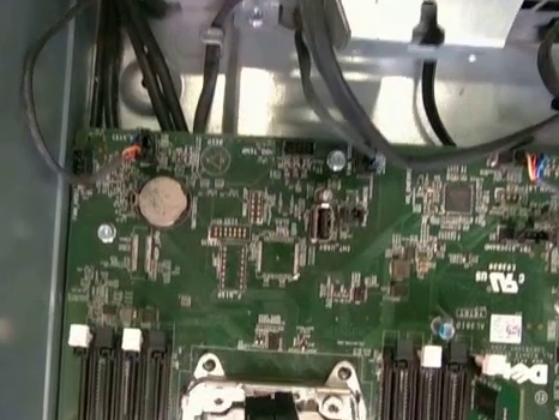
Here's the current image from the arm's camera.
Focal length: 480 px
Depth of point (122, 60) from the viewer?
It's 0.216 metres away.
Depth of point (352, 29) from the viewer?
It's 0.122 metres away.
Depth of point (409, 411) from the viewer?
It's 0.195 metres away.
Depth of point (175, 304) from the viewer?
It's 0.195 metres away.
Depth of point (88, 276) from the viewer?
It's 0.193 metres away.
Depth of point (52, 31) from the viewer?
It's 0.165 metres away.
